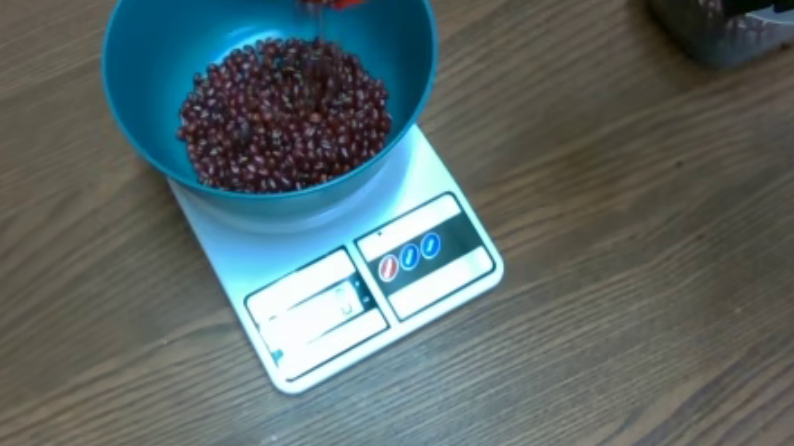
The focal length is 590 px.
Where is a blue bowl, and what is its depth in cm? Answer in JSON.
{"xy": [188, 17], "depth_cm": 33.8}
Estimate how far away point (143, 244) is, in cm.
37.7
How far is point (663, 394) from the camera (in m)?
0.339
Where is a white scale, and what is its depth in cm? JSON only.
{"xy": [341, 275], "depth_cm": 34.4}
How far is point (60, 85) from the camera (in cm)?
41.4
